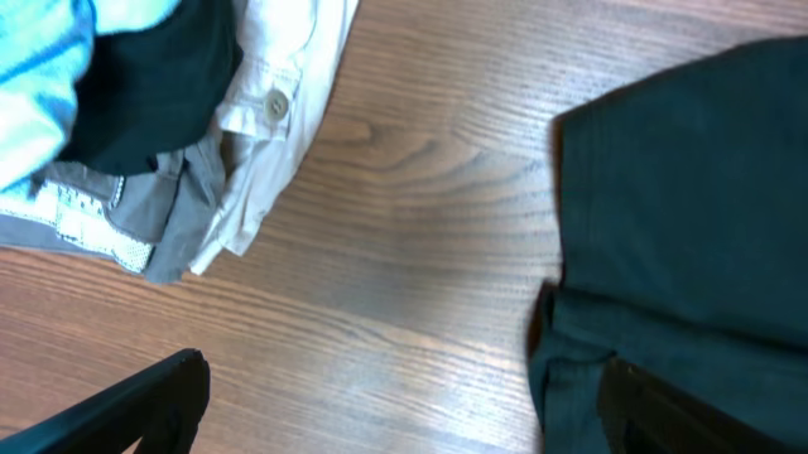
Measured at the fingertips, my distance to the black garment at column 155, row 81 is fifteen centimetres.
